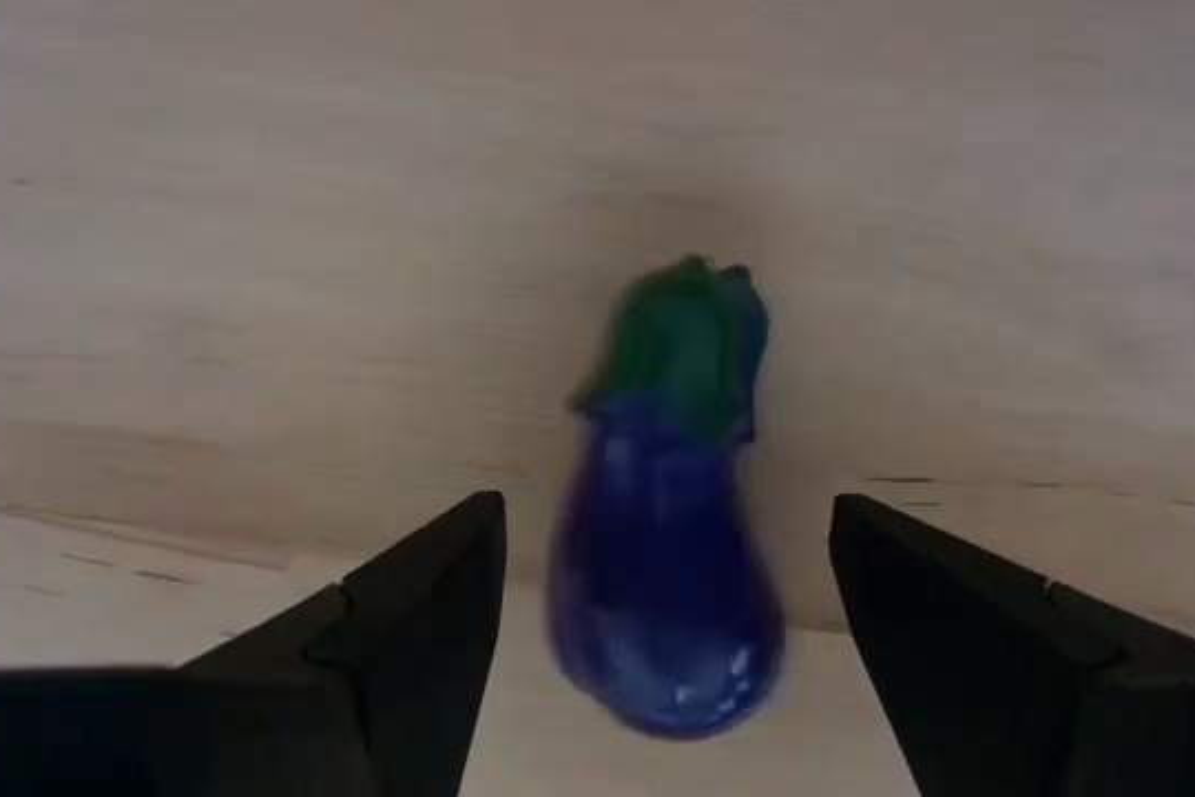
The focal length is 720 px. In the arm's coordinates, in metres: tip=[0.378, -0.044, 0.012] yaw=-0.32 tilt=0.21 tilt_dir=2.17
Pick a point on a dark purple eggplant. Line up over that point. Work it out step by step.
Dark purple eggplant: at (664, 585)
Where the gripper would land: (679, 531)
Offset right in the image ≈ -0.001 m
Offset up in the image ≈ -0.004 m
Image right, in the arm's axes = (cos(yaw), sin(yaw)) = (cos(-0.32), sin(-0.32)) = (0.949, -0.315)
Image up, in the arm's axes = (-sin(yaw), cos(yaw)) = (0.315, 0.949)
Move = offset right · image right + offset up · image up = -0.001 · (0.949, -0.315) + (-0.004) · (0.315, 0.949) = (-0.002, -0.003) m
Goal = tip + move = (0.378, -0.044) + (-0.002, -0.003) = (0.376, -0.047) m
Length of the move = √((-0.002)² + (-0.003)²) = 0.004 m
Lined up before moving (within 0.02 m)? 0.004 < 0.02, so yes
